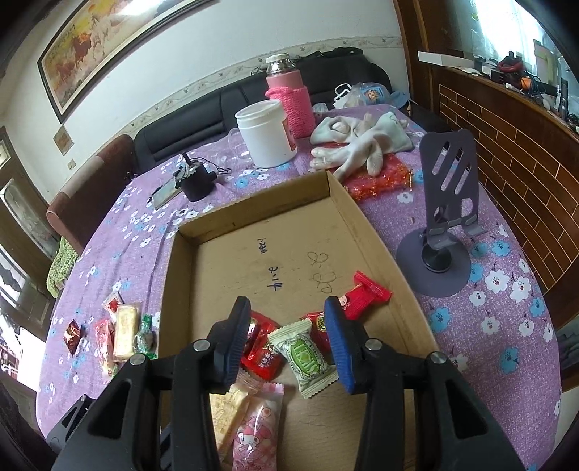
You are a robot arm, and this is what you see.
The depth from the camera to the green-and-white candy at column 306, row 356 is 5.6 inches.
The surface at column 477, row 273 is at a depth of 6.2 inches.
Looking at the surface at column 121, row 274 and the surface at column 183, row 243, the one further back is the surface at column 121, row 274.
